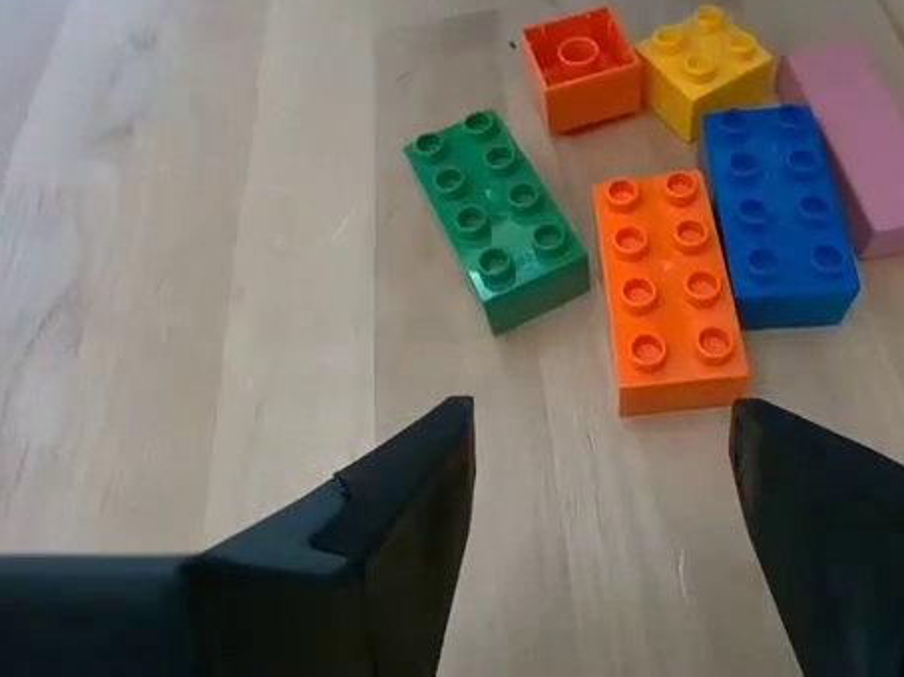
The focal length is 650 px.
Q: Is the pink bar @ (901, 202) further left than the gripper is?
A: No
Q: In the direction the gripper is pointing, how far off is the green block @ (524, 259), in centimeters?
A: 7.4 centimetres from the fingertips.
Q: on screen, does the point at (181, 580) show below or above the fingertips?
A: The point at (181, 580) appears below the fingertips in the photo.
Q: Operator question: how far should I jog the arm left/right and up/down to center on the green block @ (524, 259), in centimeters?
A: Slide 1.6 centimetres to the left and 1.2 centimetres up.
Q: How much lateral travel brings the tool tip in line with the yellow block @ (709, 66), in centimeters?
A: 4.0 centimetres to the right, approximately.
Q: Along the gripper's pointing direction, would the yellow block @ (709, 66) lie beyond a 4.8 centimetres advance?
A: Yes
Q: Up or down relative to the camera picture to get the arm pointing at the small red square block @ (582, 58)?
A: Camera frame says up.
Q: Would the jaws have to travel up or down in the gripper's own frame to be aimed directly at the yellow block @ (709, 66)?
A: For pointing at the yellow block @ (709, 66), the required vertical shift in gripper coordinates is up.
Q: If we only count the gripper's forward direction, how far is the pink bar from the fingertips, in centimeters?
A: Something like 8.2 centimetres.
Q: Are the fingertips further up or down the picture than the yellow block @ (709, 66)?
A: In the picture, the fingertips appear further down.
